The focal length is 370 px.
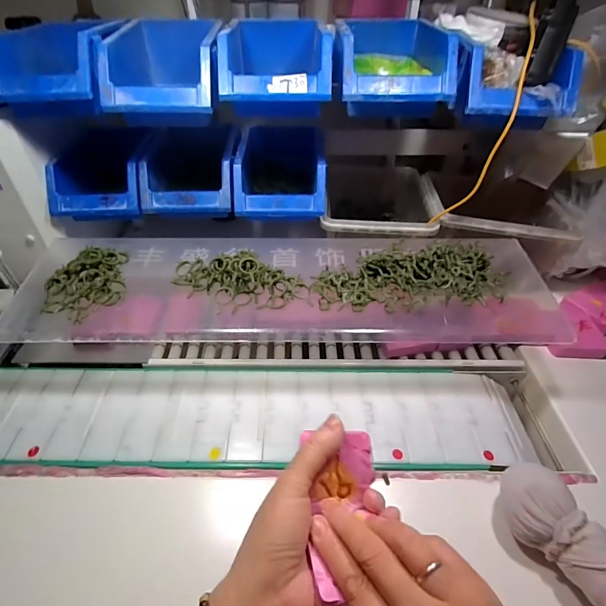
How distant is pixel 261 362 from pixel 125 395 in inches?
6.46

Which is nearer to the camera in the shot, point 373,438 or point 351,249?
point 373,438

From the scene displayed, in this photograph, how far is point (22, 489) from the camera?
0.444m

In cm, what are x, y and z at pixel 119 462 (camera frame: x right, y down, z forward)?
(-18.9, 16.4, 36.9)

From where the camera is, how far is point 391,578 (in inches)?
8.11

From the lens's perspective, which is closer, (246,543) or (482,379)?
(246,543)

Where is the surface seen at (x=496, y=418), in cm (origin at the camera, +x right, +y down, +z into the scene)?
(21.9, 13.1, 42.4)

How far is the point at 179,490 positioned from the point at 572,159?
2.450ft

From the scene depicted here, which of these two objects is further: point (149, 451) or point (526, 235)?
point (526, 235)

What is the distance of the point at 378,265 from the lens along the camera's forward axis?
418 mm

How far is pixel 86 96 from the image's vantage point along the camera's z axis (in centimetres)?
38.6

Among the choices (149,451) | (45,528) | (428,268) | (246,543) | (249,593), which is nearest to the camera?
(249,593)

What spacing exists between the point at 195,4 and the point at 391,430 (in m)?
0.593

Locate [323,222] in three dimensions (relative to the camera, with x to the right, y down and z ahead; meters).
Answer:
(0.027, -0.109, 0.502)

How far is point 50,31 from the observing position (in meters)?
0.461

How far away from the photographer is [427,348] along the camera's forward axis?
0.487 metres

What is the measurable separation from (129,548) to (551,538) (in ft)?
1.754

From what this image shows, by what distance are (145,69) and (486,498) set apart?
0.671m

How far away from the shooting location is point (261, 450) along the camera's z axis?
382mm

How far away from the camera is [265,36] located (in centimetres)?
48.9

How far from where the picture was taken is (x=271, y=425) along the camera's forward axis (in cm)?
40.4

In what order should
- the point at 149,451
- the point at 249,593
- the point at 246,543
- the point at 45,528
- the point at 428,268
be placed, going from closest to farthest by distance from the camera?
the point at 249,593, the point at 246,543, the point at 149,451, the point at 428,268, the point at 45,528

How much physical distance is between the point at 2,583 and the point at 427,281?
0.616m
